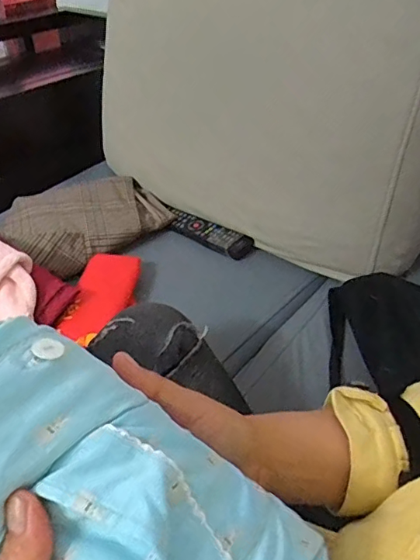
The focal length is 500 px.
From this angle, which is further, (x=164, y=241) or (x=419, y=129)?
(x=164, y=241)

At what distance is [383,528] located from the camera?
305 mm

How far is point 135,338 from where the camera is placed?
1.824 ft

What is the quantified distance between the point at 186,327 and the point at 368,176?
32.9 cm

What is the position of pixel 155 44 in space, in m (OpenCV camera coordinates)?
(-0.099, -0.430, 0.885)

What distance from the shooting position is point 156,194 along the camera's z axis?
1016mm

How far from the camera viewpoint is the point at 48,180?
1.040m

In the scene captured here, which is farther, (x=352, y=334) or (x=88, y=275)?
(x=88, y=275)

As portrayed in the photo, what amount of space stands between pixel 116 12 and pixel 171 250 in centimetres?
47.9

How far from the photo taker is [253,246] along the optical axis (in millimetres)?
888

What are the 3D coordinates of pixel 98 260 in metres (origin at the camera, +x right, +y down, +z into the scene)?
(-0.183, -0.032, 0.819)

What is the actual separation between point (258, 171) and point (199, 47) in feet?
0.824

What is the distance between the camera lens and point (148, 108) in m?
0.943

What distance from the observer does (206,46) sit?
83.1 cm

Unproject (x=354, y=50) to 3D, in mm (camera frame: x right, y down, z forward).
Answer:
(184, -293, 615)

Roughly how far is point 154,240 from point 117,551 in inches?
28.58

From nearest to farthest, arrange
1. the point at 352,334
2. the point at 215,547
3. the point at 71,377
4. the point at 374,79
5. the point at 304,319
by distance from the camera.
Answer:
the point at 215,547 < the point at 71,377 < the point at 374,79 < the point at 352,334 < the point at 304,319

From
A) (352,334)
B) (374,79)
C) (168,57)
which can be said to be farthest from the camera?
(168,57)

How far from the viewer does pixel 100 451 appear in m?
0.234

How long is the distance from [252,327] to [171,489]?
1.817 feet

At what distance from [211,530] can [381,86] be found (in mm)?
568

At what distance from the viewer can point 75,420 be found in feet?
0.775
